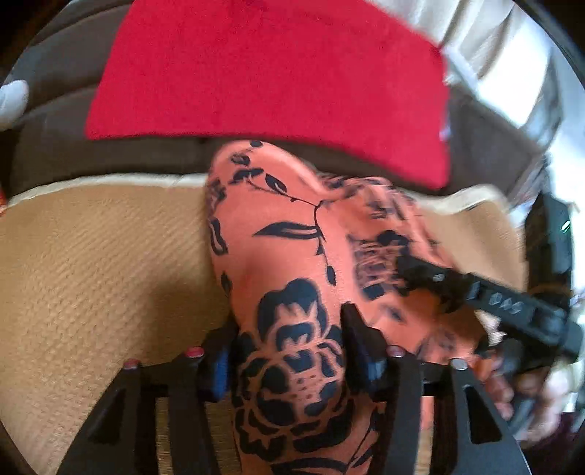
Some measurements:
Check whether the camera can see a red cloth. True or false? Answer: True.
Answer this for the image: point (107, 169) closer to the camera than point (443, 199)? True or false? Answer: True.
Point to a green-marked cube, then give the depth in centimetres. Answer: Green-marked cube not found.
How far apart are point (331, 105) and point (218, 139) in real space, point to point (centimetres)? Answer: 22.4 cm.
